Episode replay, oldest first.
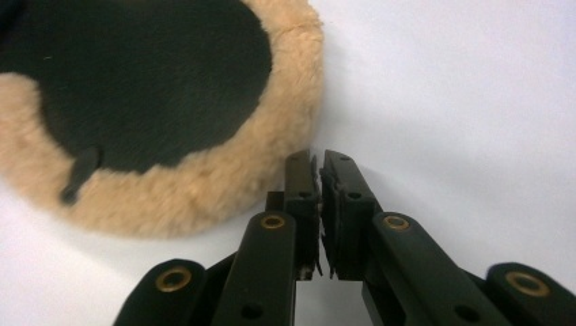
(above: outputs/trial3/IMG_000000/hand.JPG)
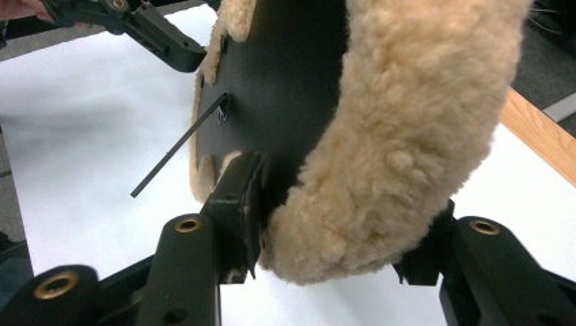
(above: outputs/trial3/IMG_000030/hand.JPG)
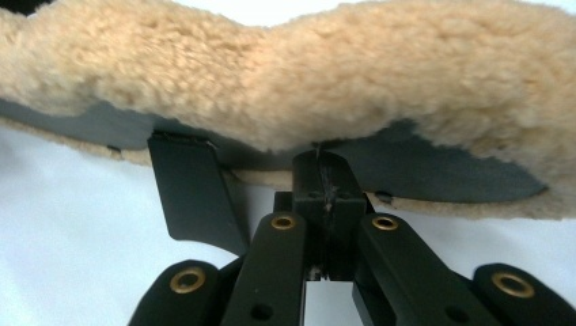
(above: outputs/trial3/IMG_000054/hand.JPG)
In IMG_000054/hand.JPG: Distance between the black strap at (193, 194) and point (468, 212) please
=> 5.5 inches
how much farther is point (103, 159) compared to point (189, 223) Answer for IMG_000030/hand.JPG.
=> 9.1 inches
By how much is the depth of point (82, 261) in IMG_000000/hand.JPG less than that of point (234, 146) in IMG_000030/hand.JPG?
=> 1.9 inches
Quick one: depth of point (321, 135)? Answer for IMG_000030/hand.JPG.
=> 2.9 inches
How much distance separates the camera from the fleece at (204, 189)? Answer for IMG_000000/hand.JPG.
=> 3.6 inches
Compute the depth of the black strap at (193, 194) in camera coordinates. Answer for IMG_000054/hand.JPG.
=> 5.8 inches
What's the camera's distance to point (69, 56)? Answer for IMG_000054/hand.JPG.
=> 2.8 inches
